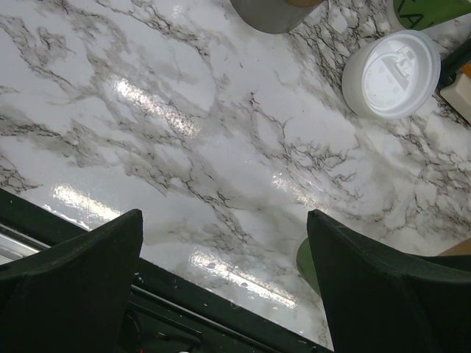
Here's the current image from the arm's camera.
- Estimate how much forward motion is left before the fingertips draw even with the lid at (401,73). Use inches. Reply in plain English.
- The forward distance from the fingertips along the gripper's axis to the lid at (401,73) is 8.6 inches.
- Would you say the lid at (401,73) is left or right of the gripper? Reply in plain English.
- In the photo, the lid at (401,73) is found to the right of the gripper.
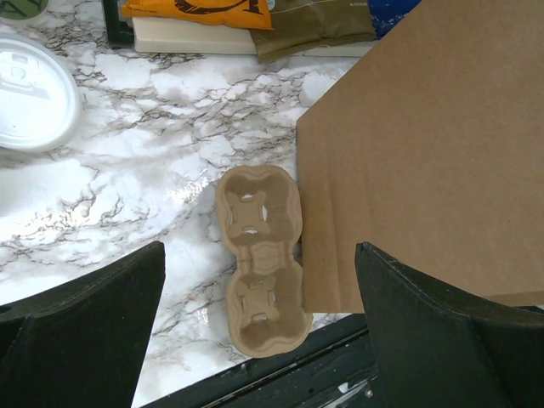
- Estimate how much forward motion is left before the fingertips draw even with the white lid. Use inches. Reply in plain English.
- The forward distance from the fingertips along the gripper's axis to the white lid is 6.9 inches.
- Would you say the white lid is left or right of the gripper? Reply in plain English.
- In the photo, the white lid is found to the left of the gripper.
